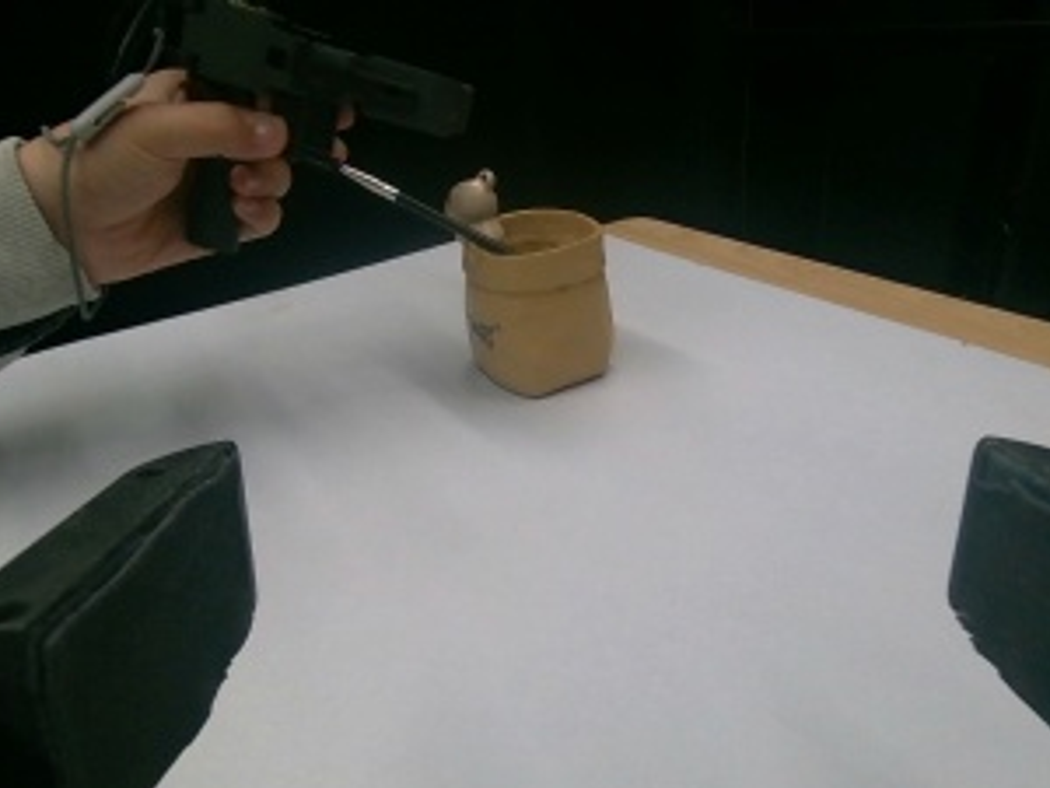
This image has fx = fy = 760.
Ignore everything else; how wide is the tan cup at pixel x=540, y=320?
A. 268 millimeters B. 138 millimeters C. 520 millimeters D. 71 millimeters
Answer: D
Estimate the camera's range to the tan cup at pixel x=540, y=320.
A. 542 millimeters B. 372 millimeters
Answer: B
